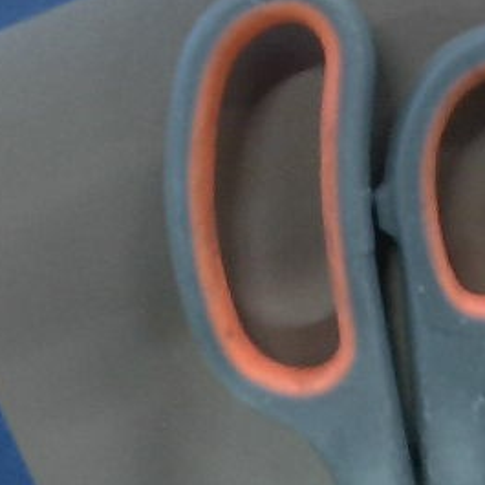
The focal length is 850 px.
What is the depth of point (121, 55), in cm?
14.7
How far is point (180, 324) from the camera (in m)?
0.155
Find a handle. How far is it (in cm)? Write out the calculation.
Pixel: (341, 401)
Opposite edges: (179, 289), (376, 269)
Size in pixels = sqrt((376 - 179)^2 + (289 - 269)^2) = 198 px
Physical size ≈ 3.5 cm
Distance = focal length * physical size / size in pixels = 850 * 3.5 / 198 = 15.0 cm
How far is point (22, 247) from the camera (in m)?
0.153
